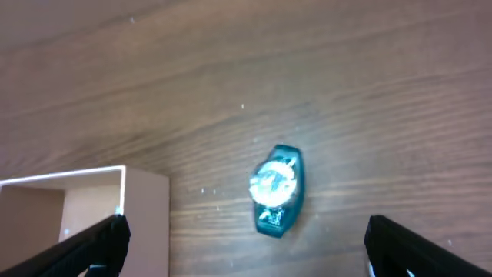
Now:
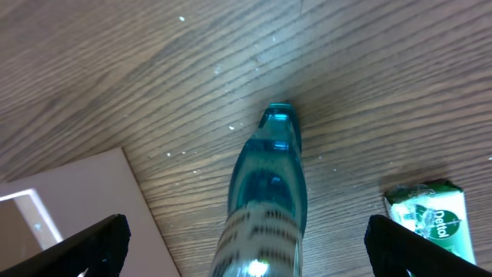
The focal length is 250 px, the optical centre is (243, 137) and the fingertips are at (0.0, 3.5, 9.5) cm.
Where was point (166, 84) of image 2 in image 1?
[219, 141]
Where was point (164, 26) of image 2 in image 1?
[230, 108]
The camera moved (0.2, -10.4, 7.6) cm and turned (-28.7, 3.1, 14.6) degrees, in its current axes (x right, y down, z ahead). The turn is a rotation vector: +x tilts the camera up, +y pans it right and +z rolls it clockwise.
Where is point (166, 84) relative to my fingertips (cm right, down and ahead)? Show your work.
Match in image 1: (219, 141)
Lens distortion: small
With the camera's turn undone = (219, 141) rotated by (28.7, -3.1, -14.6) degrees = (186, 16)
Disparity in y = 16 - 84 = -68 px
Pixels from centre = 16 - 137 = -121 px
Depth = (focal length × move down - pixels from centre × move ahead) / disparity = (250 × (-10.4) - (-121) × 7.6) / (-68) = (-2600 - (-919.6)) / (-68) = -1680.4 / (-68) = 24.7 cm
Right of the camera = (x - centre x) × depth / focal length = (166 - 243) × 24.7 / 250 = -7.6 cm
Down from the camera = (y - centre y) × depth / focal length = (84 - 137) × 24.7 / 250 = -5.2 cm
From the fingertips = (right, down, depth) - fingertips = (-7.6, -5.2, 24.7) - (0.0, 3.5, 9.5) = (-7.6, -8.7, 15.2) cm
Is that point where the fingertips would close? no
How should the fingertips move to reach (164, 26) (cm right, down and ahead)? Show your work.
Match in image 1: (230, 108)
Lens distortion: small
With the camera's turn undone = (230, 108) rotated by (28.7, -3.1, -14.6) degrees = (185, -31)
Disparity in y = -31 - 26 = -57 px
Pixels from centre = -31 - 137 = -168 px
Depth = (focal length × move down - pixels from centre × move ahead) / disparity = (250 × (-10.4) - (-168) × 7.6) / (-57) = (-2600 - (-1276.8)) / (-57) = -1323.2 / (-57) = 23.2 cm
Right of the camera = (x - centre x) × depth / focal length = (164 - 243) × 23.2 / 250 = -7.3 cm
Down from the camera = (y - centre y) × depth / focal length = (26 - 137) × 23.2 / 250 = -10.3 cm
From the fingertips = (right, down, depth) - fingertips = (-7.3, -10.3, 23.2) - (0.0, 3.5, 9.5) = (-7.3, -13.8, 13.7) cm
Is that point where the fingertips would close? no
